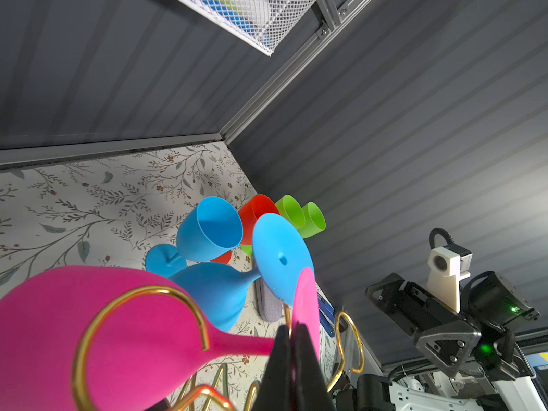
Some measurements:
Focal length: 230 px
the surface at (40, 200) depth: 355 millimetres
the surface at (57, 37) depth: 283 millimetres
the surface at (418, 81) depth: 566 millimetres
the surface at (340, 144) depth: 690 millimetres
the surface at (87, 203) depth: 396 millimetres
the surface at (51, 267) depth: 329 millimetres
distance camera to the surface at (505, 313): 313 millimetres
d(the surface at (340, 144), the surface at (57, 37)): 607 millimetres
